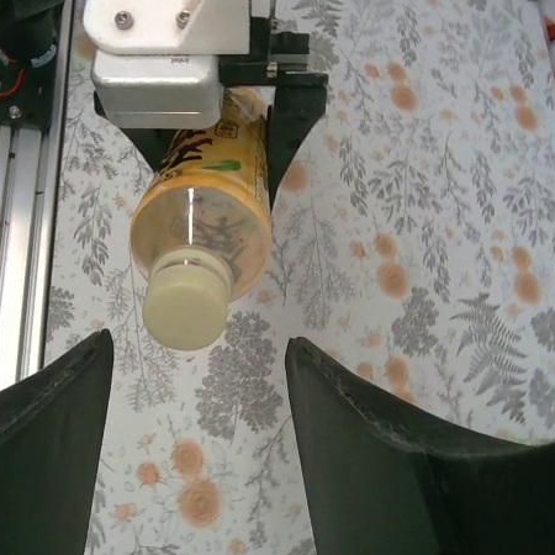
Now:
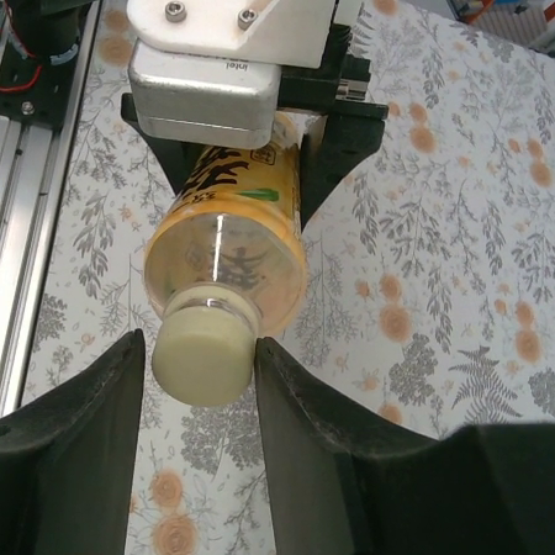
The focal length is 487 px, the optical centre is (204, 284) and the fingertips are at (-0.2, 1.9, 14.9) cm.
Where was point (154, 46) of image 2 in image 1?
[110, 51]
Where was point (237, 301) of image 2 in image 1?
[209, 259]
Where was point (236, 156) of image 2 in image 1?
[201, 134]
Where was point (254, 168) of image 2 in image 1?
[218, 143]
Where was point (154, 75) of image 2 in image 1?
[112, 77]
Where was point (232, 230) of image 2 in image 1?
[200, 199]
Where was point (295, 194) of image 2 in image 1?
[258, 162]
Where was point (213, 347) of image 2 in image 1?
[190, 295]
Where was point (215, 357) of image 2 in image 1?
[193, 302]
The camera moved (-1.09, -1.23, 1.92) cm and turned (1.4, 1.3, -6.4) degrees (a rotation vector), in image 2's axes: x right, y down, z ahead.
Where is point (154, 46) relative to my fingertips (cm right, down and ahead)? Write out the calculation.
In image 1: (110, 51)
Lens distortion: small
With the camera's turn undone = (110, 51) rotated by (-1.4, -1.3, 6.4) degrees = (125, 55)
Shift in x = 125 - 154 = -29 px
Pixels from centre = 125 - 204 = -79 px
Depth = (focal length * move right - pixels from centre * move ahead) / shift = (487 * (-1.09) - (-79) * 1.92) / (-29) = (-530.83 - (-151.68)) / (-29) = -379.15 / (-29) = 13.1 cm
Right of the camera = (x - centre x) * depth / focal length = (154 - 204) * 13.1 / 487 = -1.3 cm
Down from the camera = (y - centre y) * depth / focal length = (46 - 284) * 13.1 / 487 = -6.4 cm
From the fingertips = (right, down, depth) - fingertips = (-1.3, -6.4, 13.1) - (-0.2, 1.9, 14.9) = (-1.1, -8.3, -1.8) cm
If I closed now, would that point be between the fingertips? no
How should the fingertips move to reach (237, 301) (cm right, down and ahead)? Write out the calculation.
In image 1: (209, 259)
Lens distortion: small
With the camera's turn undone = (209, 259) rotated by (-1.4, -1.3, 6.4) degrees = (200, 271)
Shift in x = 200 - 237 = -37 px
Pixels from centre = 200 - 204 = -4 px
Depth = (focal length * move right - pixels from centre * move ahead) / shift = (487 * (-1.09) - (-4) * 1.92) / (-37) = (-530.83 - (-7.68)) / (-37) = -523.15 / (-37) = 14.1 cm
Right of the camera = (x - centre x) * depth / focal length = (237 - 204) * 14.1 / 487 = 1.0 cm
Down from the camera = (y - centre y) * depth / focal length = (301 - 284) * 14.1 / 487 = 0.5 cm
From the fingertips = (right, down, depth) - fingertips = (1.0, 0.5, 14.1) - (-0.2, 1.9, 14.9) = (1.2, -1.4, -0.8) cm
If I closed now, would that point be between the fingertips? maybe
